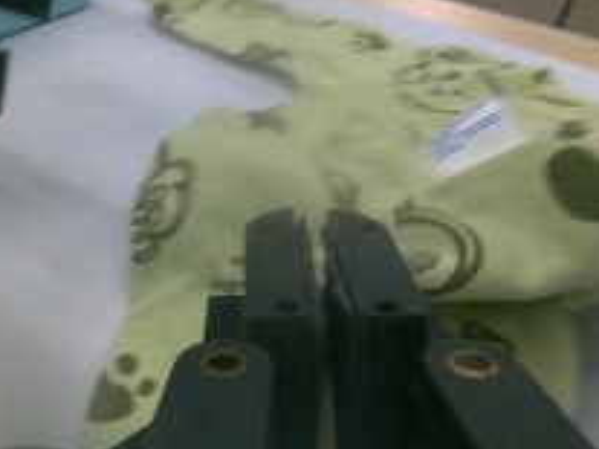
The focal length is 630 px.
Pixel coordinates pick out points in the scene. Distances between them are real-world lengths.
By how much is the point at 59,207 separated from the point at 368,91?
181 millimetres

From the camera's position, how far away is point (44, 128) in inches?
12.89

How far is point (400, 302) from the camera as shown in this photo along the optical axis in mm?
79

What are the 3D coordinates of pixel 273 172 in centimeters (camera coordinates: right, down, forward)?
(-1.0, -1.9, 22.7)

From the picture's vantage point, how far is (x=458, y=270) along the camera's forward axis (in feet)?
0.588

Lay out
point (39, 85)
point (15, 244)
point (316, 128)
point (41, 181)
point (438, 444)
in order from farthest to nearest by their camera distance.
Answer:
1. point (39, 85)
2. point (316, 128)
3. point (41, 181)
4. point (15, 244)
5. point (438, 444)

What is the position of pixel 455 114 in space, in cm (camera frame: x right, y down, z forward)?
(8.3, -5.9, 34.4)

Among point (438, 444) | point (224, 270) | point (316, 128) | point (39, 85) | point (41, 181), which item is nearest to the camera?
point (438, 444)

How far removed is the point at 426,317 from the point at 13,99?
0.336 m

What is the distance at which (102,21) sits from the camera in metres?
0.436

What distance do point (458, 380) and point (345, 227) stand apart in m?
0.037

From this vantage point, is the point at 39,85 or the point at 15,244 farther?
the point at 39,85

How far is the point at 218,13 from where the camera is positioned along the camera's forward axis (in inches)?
17.75

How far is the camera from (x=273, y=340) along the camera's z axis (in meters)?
0.076

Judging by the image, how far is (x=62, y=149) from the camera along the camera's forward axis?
31.4cm

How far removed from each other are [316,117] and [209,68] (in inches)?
3.69

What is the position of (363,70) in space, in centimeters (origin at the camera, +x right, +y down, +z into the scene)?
(3.7, -9.2, 37.9)

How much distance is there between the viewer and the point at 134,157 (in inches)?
12.25

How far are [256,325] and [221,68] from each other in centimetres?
33.5

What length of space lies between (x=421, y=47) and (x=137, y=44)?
185mm

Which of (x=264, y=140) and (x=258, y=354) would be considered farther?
(x=264, y=140)

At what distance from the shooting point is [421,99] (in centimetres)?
35.1

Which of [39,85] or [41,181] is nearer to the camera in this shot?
[41,181]
